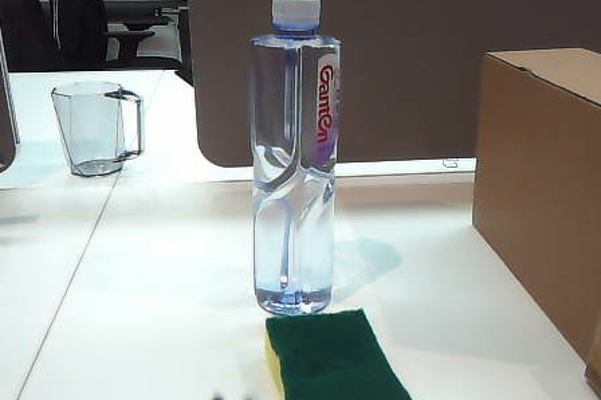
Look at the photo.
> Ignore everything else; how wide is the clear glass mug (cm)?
Side to side, the width of the clear glass mug is about 9.9 cm.
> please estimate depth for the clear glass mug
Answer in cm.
Looking through the camera, the clear glass mug is about 72.3 cm away.
